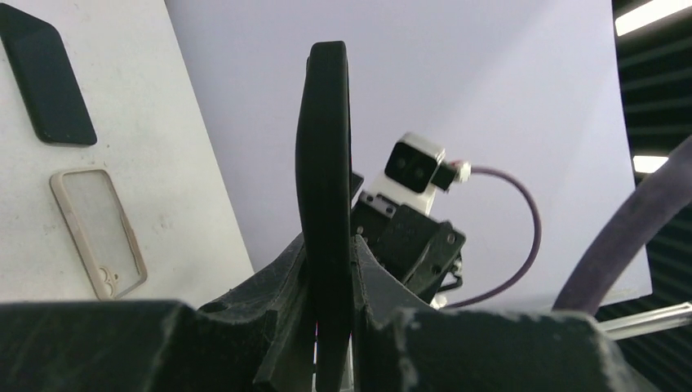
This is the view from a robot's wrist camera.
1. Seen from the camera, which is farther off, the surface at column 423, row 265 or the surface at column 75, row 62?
The surface at column 75, row 62.
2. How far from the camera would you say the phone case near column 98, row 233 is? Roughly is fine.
40 cm.
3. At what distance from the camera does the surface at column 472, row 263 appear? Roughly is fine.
86 cm.
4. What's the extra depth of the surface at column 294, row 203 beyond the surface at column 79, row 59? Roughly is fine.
37 cm.
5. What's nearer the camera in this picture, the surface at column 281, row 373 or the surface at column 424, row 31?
The surface at column 281, row 373.
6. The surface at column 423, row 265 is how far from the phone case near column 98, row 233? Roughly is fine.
36 cm.
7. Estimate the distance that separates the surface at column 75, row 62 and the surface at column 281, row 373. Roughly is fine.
53 cm.
